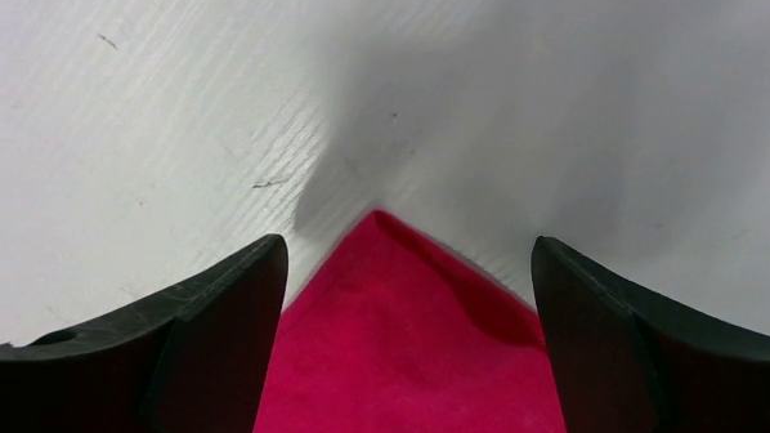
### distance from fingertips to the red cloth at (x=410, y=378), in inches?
2

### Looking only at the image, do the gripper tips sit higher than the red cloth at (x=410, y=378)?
yes

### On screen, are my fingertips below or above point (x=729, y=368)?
above

